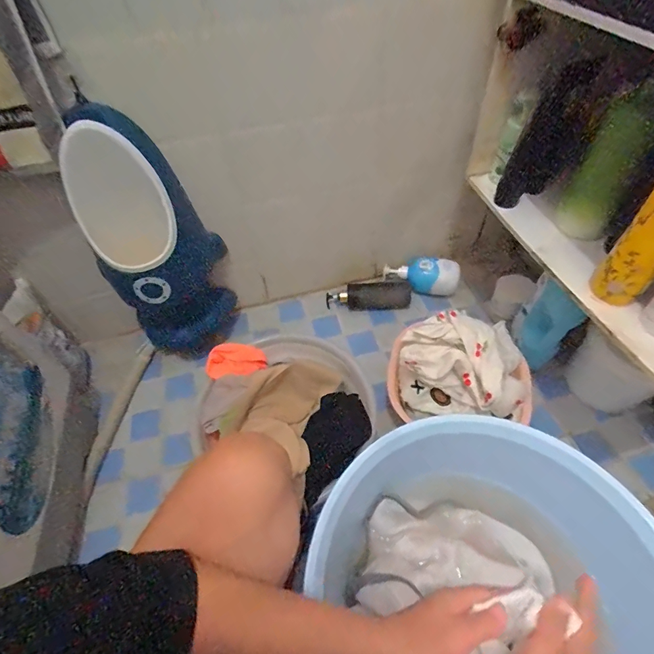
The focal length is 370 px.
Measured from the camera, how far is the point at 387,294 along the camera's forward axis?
1033 millimetres

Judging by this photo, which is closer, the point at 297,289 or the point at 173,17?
the point at 173,17

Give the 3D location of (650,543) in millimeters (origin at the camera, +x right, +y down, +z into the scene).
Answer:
(351, 235, 405)

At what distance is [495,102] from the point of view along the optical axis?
68.3 cm

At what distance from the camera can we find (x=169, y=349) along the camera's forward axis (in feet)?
3.14

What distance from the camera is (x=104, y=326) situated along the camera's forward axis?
884 millimetres

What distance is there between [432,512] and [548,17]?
75.1cm

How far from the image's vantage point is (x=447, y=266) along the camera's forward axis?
38.10 inches

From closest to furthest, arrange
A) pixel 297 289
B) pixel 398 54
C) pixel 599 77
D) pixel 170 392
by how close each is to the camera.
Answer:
pixel 599 77
pixel 398 54
pixel 170 392
pixel 297 289

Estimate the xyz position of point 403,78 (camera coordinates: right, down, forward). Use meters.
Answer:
(0.165, -0.535, 0.804)

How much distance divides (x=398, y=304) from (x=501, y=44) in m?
0.58

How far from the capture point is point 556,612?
1.054 ft

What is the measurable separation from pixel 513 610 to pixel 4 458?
67.6 cm

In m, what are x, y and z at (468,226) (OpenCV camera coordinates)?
(0.389, -0.277, 1.028)

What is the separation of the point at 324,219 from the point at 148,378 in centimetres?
59.4

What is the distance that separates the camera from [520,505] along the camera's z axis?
521mm

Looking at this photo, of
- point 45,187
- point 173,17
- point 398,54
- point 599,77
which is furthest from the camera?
point 398,54

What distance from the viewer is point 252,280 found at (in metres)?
0.96

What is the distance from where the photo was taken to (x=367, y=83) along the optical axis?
30.47 inches

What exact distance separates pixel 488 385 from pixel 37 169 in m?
0.85

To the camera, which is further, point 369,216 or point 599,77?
point 369,216

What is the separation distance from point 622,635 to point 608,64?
2.516 ft

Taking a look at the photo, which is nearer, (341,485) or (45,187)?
(341,485)
